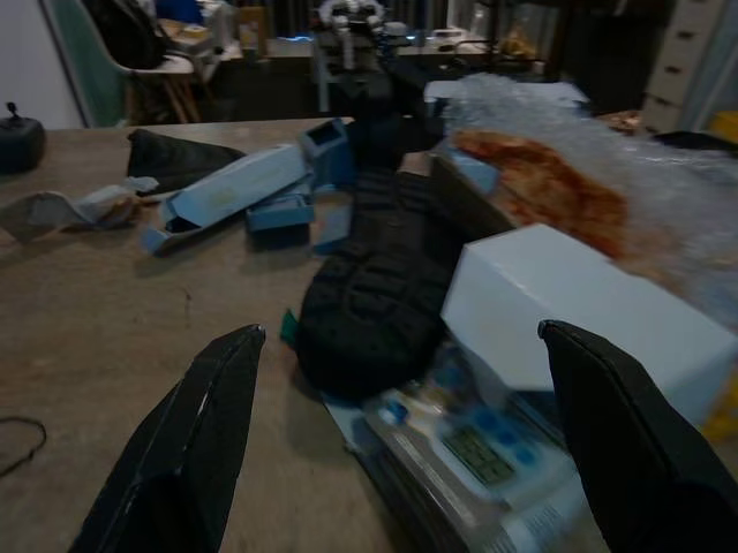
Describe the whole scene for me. A dim, slightly blurry view of a cluttered wooden table, with two dark gripper fingers at the bottom edges. A black shoe-sole-like object sits in the middle, with a white box, a package showing a digital display, and clear plastic wrap to its right. Opened light-blue boxes lie further back on the left, and a chair and other furniture are in the background.
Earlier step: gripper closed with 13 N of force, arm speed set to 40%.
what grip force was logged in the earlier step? The logged grip force was 13 N.
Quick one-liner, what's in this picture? A dark, cluttered wooden tabletop with boxes, packaging and a black treaded object, seen from between two black gripper fingers.
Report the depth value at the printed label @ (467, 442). approx. 7.1 inches
